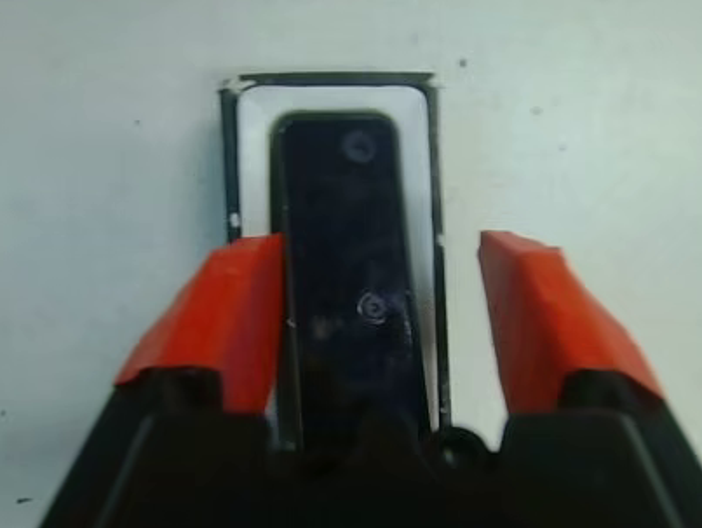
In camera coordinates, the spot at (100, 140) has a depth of 136 mm.
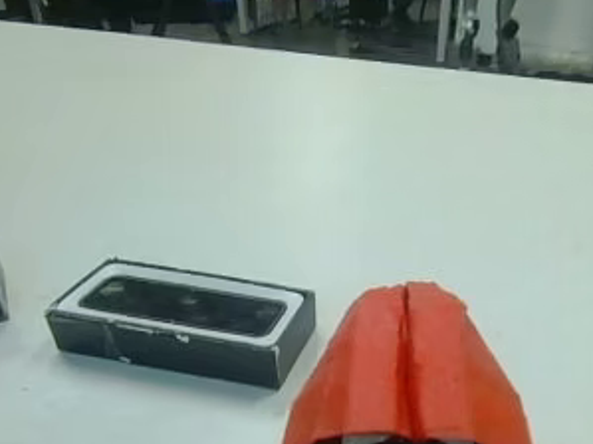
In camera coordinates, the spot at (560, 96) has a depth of 608 mm.
